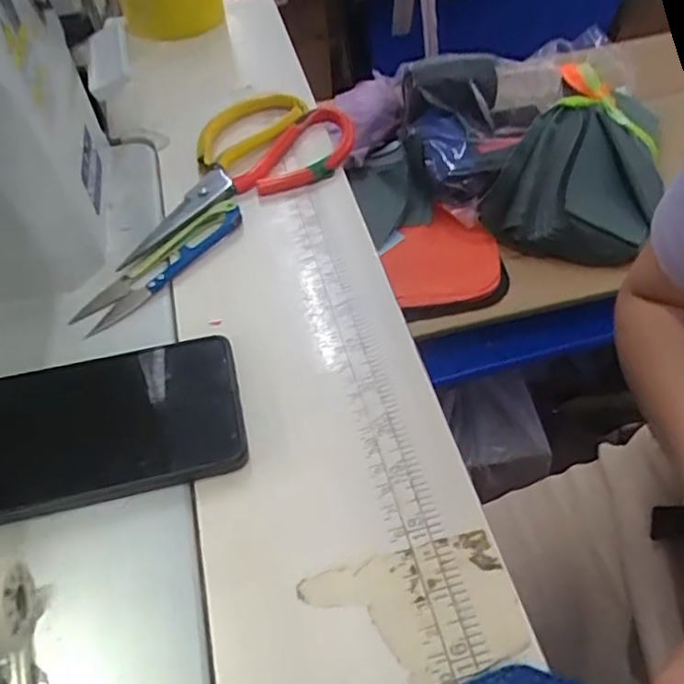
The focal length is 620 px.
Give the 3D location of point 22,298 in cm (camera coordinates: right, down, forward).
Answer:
(-18.6, -2.5, 36.1)

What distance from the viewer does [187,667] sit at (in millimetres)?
238

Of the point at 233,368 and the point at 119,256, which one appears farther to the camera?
the point at 119,256

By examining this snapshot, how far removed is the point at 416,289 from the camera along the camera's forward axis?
25.86 inches

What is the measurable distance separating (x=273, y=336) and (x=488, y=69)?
1.997 feet

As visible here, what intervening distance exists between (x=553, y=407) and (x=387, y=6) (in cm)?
106.2

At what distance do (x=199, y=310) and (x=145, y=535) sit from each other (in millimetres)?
129

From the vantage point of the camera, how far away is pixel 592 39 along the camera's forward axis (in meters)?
0.90

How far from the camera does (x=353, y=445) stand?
0.29m

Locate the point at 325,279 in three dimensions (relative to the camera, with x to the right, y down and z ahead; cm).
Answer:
(-0.9, -3.7, 36.4)

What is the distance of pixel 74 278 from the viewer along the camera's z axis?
365mm

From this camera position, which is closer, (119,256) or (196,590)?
(196,590)

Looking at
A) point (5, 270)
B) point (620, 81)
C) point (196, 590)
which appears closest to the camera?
point (196, 590)

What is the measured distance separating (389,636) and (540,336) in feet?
1.51

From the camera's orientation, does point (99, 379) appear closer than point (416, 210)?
Yes

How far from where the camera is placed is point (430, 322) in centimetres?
62.6

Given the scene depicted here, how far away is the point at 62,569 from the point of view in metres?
0.27

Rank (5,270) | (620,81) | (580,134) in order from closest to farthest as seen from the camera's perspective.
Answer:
(5,270) < (580,134) < (620,81)

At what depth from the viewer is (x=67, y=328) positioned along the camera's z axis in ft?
1.14

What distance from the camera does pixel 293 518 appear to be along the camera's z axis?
0.896 ft

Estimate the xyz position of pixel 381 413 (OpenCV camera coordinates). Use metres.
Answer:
(0.020, 0.035, 0.304)

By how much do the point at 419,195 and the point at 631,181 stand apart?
0.783ft

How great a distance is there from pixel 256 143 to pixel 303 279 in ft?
0.45
